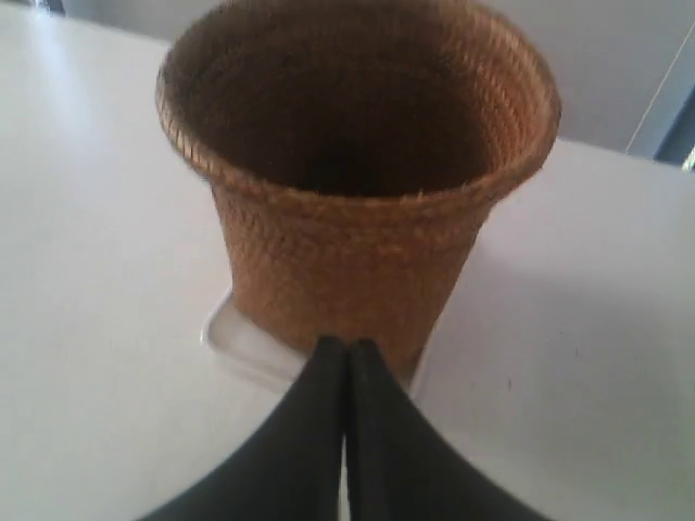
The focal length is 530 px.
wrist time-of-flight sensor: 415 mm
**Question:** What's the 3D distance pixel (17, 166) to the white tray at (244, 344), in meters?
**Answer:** I'd say 0.383 metres.

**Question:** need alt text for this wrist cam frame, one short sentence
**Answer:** A brown, wide-rimmed pot-like container stands on a pale surface with dark gripper fingers in front of it.

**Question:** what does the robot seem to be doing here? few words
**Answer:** approaching a brown container

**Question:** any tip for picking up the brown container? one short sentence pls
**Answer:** Grip it gently by the rim and keep it upright so it doesn't tip over.

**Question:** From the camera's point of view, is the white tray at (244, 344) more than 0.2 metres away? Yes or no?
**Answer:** yes

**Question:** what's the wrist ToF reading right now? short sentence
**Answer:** The wrist time-of-flight sensor reads 415 mm.

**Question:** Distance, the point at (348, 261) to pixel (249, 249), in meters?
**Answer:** My estimate is 0.084 metres.

